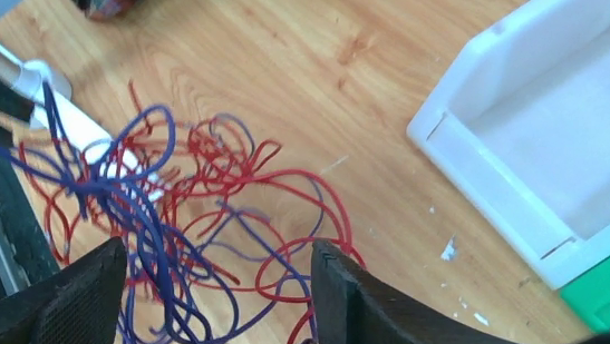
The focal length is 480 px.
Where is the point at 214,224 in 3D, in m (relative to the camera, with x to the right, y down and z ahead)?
(-0.066, 0.038, 0.339)

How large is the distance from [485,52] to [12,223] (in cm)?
39.0

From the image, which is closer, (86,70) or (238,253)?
(238,253)

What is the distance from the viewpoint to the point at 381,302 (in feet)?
0.314

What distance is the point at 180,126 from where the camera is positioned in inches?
15.01

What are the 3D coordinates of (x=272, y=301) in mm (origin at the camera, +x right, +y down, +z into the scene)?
(-22, 84, 310)

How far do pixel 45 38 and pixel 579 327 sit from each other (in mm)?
501

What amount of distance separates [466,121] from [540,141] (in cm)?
4.5

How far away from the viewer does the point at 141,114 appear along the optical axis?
39.6 centimetres

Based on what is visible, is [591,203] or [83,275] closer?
[83,275]

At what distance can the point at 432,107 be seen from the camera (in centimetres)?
29.3

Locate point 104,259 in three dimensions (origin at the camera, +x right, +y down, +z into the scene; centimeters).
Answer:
(-5.2, 2.3, 11.7)

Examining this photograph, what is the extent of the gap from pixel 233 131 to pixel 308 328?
0.158 metres

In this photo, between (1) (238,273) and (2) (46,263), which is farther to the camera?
(2) (46,263)

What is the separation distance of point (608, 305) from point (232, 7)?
0.343m

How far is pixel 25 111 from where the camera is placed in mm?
107

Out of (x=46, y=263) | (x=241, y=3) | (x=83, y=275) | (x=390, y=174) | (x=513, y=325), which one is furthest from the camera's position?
(x=241, y=3)

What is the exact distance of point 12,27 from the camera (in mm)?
477

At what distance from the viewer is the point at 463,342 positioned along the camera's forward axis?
7.4 cm

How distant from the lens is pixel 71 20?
0.460 metres

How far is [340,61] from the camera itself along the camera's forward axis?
1.235 feet

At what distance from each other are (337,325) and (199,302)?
230 millimetres

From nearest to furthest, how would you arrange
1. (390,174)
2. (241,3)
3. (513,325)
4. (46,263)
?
(513,325) → (390,174) → (46,263) → (241,3)
